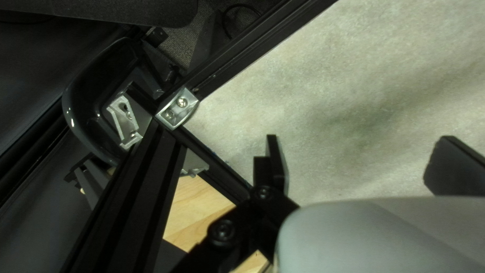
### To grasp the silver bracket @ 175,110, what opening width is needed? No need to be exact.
2 centimeters

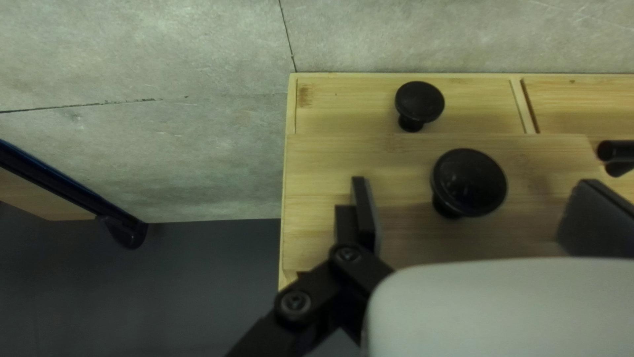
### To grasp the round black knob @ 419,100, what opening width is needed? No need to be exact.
3 centimeters

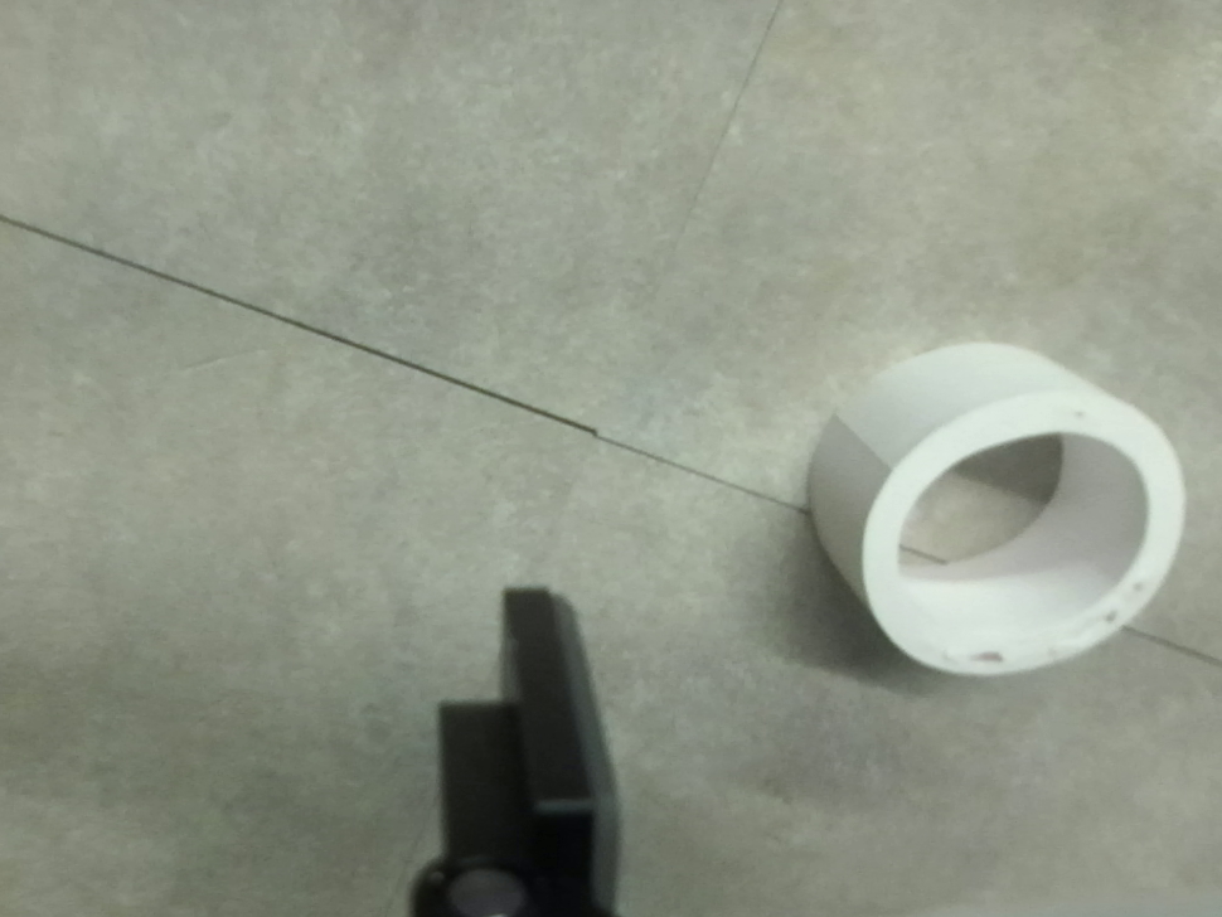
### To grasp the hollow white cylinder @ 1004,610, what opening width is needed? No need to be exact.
6 centimeters

